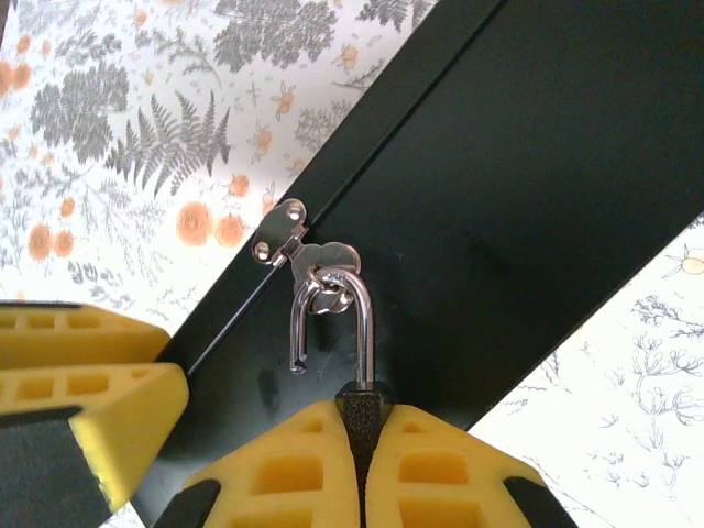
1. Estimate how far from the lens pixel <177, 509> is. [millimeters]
58 mm
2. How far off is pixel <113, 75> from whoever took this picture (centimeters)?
43.4 cm
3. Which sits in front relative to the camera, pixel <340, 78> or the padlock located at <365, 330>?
The padlock located at <365, 330>
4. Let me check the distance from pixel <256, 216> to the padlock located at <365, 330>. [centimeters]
27.4 cm
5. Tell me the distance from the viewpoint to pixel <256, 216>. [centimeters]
35.2 cm
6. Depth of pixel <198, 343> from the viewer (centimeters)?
14.2 cm
